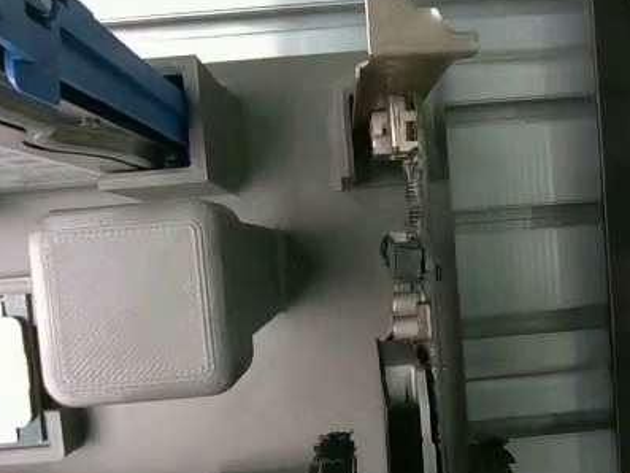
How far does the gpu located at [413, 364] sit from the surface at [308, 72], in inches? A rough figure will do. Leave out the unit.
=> 5
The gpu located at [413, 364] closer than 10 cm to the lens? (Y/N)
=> N.
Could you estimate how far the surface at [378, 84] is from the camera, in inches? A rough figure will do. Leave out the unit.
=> 5
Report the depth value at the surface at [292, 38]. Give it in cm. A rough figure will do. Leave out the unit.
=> 24
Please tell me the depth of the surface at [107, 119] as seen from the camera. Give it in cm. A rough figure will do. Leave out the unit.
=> 14
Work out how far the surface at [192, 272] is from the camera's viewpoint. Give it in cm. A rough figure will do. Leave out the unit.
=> 9
